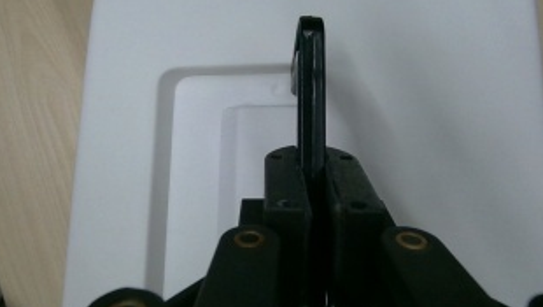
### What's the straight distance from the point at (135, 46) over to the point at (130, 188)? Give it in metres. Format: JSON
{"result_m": 0.059}

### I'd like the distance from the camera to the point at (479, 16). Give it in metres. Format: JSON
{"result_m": 0.148}

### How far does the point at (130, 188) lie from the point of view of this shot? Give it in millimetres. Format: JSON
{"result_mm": 146}

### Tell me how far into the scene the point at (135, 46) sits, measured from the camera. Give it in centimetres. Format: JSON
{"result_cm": 15.7}

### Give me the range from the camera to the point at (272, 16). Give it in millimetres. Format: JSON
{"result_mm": 153}

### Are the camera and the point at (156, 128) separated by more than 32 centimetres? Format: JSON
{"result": false}

